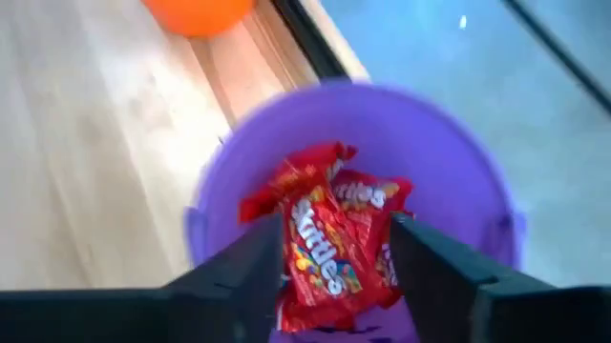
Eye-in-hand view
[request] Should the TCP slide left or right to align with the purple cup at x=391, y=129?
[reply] right
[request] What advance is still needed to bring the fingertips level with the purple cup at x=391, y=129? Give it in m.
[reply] 0.07 metres
